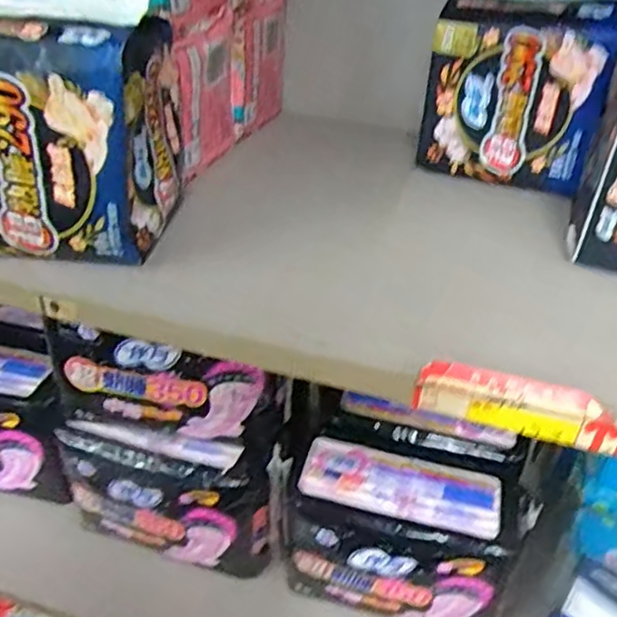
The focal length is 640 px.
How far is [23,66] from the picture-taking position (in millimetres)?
276

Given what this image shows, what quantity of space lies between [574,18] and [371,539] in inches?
14.32

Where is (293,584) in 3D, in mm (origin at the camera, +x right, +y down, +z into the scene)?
(-11, 220, 524)

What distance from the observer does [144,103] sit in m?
0.313

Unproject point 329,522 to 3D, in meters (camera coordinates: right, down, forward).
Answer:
(0.015, 0.150, 0.458)

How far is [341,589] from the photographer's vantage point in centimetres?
49.5

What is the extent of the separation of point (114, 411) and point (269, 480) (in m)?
0.123

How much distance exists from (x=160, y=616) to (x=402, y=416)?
0.332 m

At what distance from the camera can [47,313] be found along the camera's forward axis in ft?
1.078

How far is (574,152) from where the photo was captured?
403 mm

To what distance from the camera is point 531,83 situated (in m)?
0.390

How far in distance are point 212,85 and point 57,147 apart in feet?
0.467

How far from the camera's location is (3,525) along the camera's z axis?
581 mm

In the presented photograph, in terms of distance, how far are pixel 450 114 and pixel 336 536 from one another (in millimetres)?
302

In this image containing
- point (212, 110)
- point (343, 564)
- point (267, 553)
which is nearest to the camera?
point (212, 110)

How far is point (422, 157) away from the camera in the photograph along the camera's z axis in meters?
0.441

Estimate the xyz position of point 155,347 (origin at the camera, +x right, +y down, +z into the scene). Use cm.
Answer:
(-10.0, 2.5, 42.7)

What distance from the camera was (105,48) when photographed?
274 mm

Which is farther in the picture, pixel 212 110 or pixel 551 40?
pixel 212 110

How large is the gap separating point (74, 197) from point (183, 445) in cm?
23.7

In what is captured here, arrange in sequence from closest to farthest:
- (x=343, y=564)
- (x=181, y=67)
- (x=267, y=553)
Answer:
1. (x=181, y=67)
2. (x=343, y=564)
3. (x=267, y=553)

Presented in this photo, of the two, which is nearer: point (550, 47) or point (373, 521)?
point (550, 47)

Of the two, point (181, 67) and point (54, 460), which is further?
point (54, 460)
